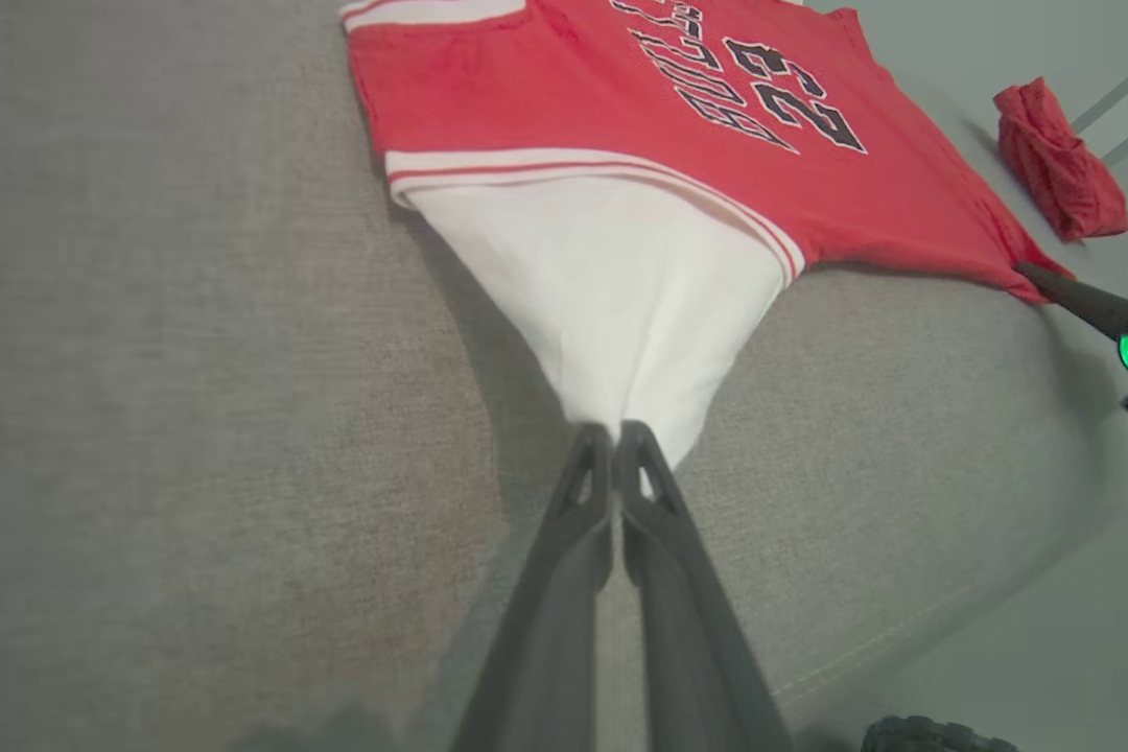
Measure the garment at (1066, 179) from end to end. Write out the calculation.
Actual size ≈ 16.0 cm
Endpoints: (1003, 90), (1106, 235)
Size in pixels = √((1106 - 1003)² + (235 - 90)²) = 178 px
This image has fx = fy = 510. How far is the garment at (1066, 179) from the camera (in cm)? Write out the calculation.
Distance = focal length · actual size / size in pixels = 510 · 16.0 / 178 = 45.8 cm
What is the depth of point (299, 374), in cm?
12.4
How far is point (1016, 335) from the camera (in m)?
0.303
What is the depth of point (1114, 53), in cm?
93.9
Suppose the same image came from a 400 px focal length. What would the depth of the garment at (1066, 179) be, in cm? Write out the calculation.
Distance = focal length · actual size / size in pixels = 400 · 16.0 / 178 = 36.0 cm
